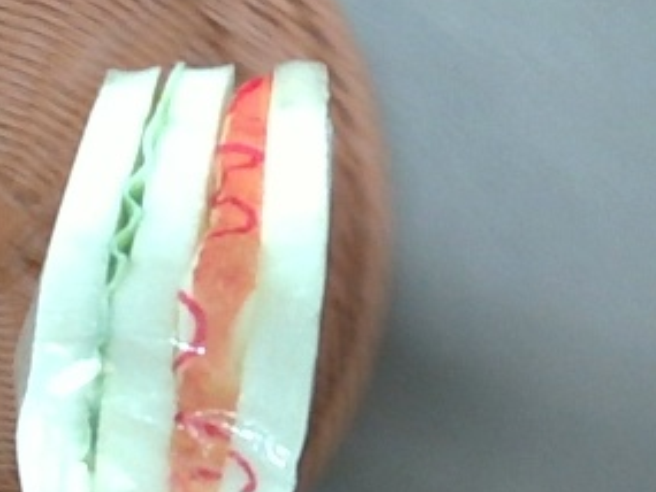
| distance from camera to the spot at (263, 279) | 150 mm |
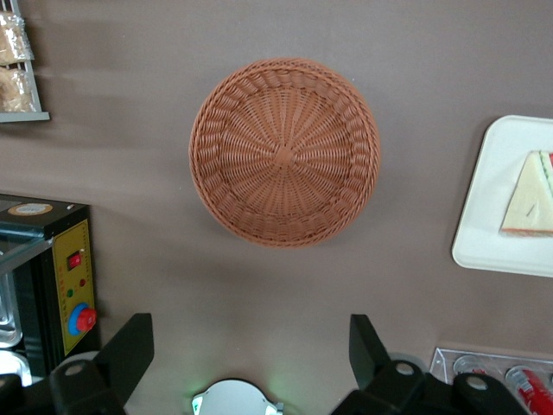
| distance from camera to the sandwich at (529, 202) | 565 mm |
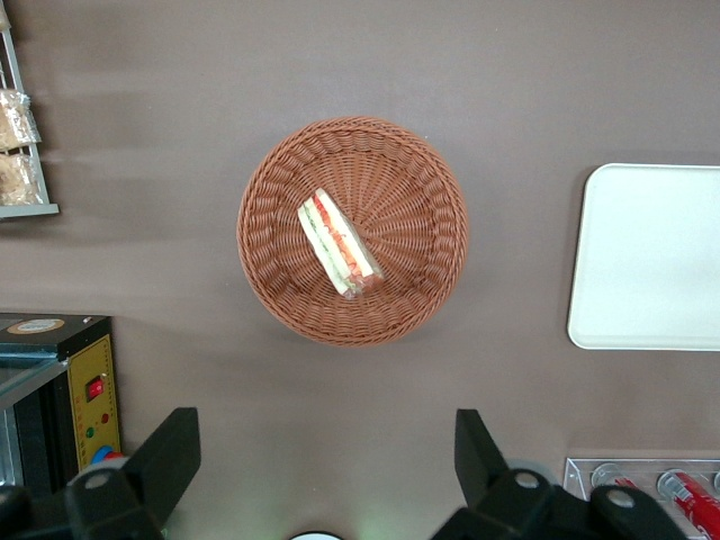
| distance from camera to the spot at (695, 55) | 565 mm |
